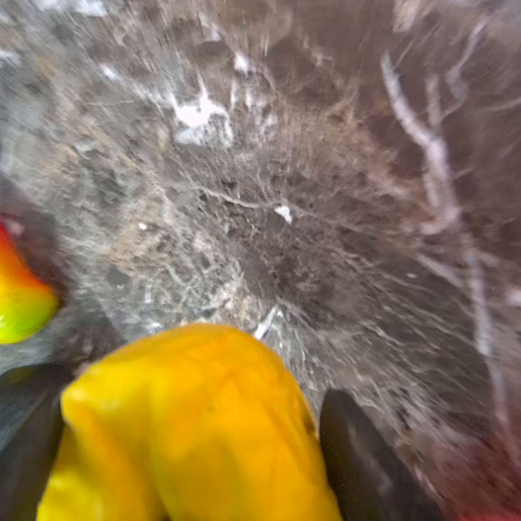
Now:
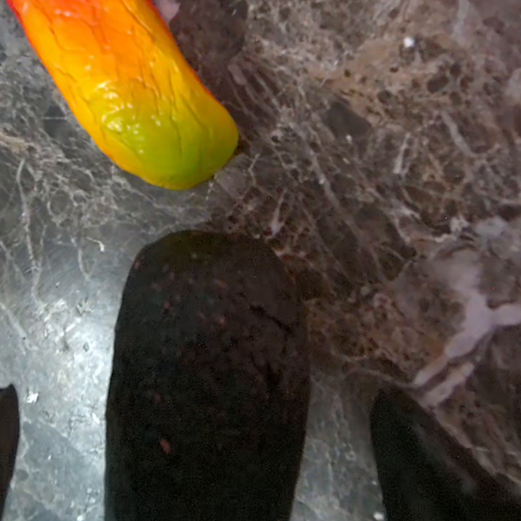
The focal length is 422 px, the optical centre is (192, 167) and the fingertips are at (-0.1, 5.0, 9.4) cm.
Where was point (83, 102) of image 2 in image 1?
out of view
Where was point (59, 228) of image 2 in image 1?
out of view
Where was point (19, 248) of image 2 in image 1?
out of view
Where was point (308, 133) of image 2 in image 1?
[98, 288]
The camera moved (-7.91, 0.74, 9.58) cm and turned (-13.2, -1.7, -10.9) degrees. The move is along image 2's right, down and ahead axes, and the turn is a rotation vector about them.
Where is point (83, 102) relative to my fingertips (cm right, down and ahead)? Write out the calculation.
Same point in image 1: out of view, so can't triangulate
Depth ~ 10.2 cm
Right of the camera = (x - centre x) * depth / focal length = (83 - 192) * 10.2 / 422 = -2.6 cm
Down from the camera = (y - centre y) * depth / focal length = (102 - 167) * 10.2 / 422 = -1.6 cm
From the fingertips = (right, down, depth) - fingertips = (-2.6, -1.6, 10.2) - (-0.1, 5.0, 9.4) = (-2.5, -6.6, 0.8) cm
If I closed now, would that point be between the fingertips? no
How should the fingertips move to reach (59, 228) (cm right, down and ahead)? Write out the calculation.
Same point in image 1: out of view, so can't triangulate
Depth ~ 13.7 cm
Right of the camera = (x - centre x) * depth / focal length = (59 - 192) * 13.7 / 422 = -4.3 cm
Down from the camera = (y - centre y) * depth / focal length = (228 - 167) * 13.7 / 422 = 2.0 cm
From the fingertips = (right, down, depth) - fingertips = (-4.3, 2.0, 13.7) - (-0.1, 5.0, 9.4) = (-4.2, -3.0, 4.3) cm
If I closed now, would that point be between the fingertips? no
